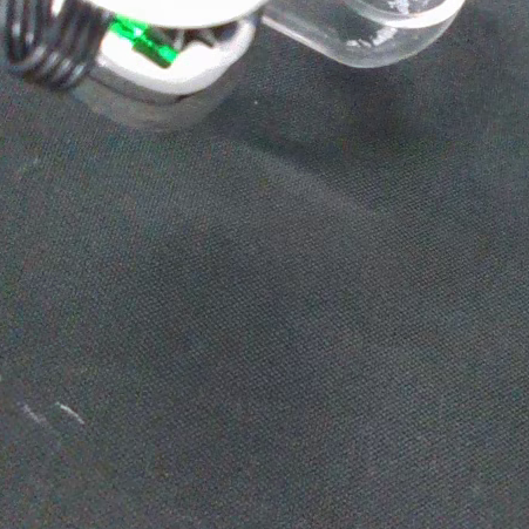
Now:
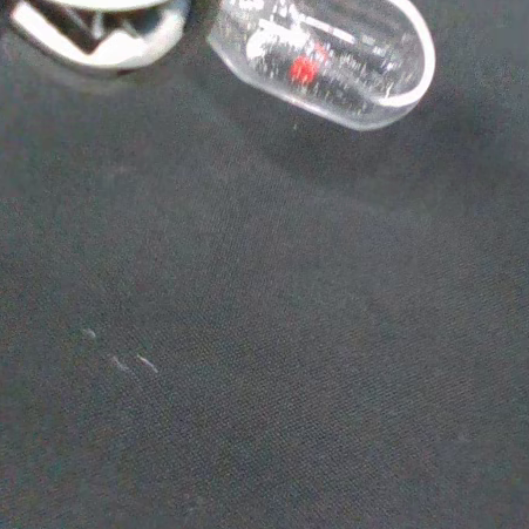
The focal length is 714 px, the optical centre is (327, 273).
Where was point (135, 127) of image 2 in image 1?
[53, 106]
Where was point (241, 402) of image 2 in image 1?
[193, 458]
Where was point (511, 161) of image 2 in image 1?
[525, 136]
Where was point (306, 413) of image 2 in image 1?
[278, 467]
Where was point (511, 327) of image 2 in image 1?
out of view
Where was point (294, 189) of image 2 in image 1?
[258, 179]
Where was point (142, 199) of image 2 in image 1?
[62, 199]
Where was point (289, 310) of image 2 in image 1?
[253, 334]
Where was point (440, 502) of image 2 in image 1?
out of view
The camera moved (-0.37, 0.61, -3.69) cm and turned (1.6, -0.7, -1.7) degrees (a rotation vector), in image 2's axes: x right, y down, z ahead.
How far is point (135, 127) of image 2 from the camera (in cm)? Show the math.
Match in image 1: (53, 106)
Lens distortion: small
Without the rotation = (53, 106) rotated by (-1.6, 0.7, 1.7) degrees = (69, 120)
Shift in x = 69 − 135 = -66 px
Pixels from centre = 69 − 327 = -258 px
Depth = (focal length × move right − pixels from centre × move ahead) / shift = (714 × (-0.37) − (-258) × (-3.69)) / (-66) = (-264.18 − 952.02) / (-66) = -1216.2 / (-66) = 18.4 cm
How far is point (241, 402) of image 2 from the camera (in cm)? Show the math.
Match in image 1: (193, 458)
Lens distortion: small
Without the rotation = (193, 458) rotated by (-1.6, 0.7, 1.7) degrees = (195, 475)
Shift in y = 475 − 402 = 73 px
Pixels from centre = 475 − 273 = 202 px
Depth = (focal length × move down − pixels from centre × move ahead) / shift = (714 × 0.61 − 202 × (-3.69)) / 73 = (435.54 − (-745.38)) / 73 = 1180.92 / 73 = 16.2 cm
